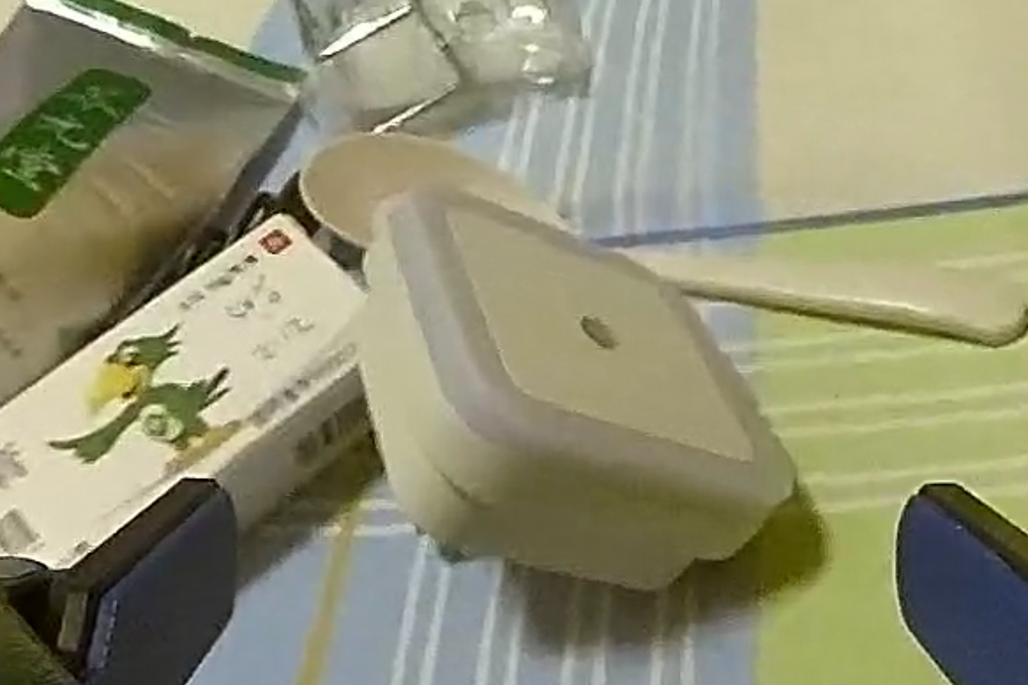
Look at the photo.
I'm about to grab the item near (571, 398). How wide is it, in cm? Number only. 7.4
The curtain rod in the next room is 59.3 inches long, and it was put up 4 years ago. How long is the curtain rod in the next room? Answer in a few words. 59.3 inches
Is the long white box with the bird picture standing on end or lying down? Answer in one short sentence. The box is lying down.
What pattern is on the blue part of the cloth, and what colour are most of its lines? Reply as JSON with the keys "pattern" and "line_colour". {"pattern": "stripes", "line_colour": "white"}
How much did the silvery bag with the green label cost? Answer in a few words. Can't tell from the photo.
